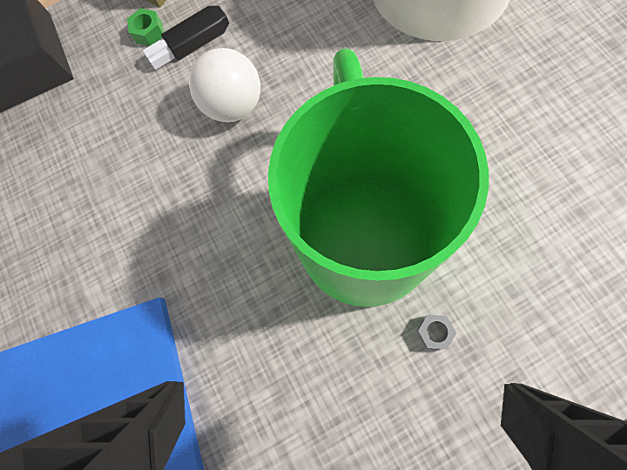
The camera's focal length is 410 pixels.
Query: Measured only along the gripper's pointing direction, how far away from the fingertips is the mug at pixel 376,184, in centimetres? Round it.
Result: 13 centimetres.
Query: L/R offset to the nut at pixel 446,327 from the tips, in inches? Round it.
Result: Right 2 inches.
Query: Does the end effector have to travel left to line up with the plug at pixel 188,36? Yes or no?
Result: Yes.
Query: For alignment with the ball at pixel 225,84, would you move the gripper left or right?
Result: Left.
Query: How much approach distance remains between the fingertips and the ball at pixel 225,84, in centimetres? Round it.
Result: 13 centimetres.
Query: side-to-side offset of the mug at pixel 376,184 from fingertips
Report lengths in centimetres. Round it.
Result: Right 3 centimetres.
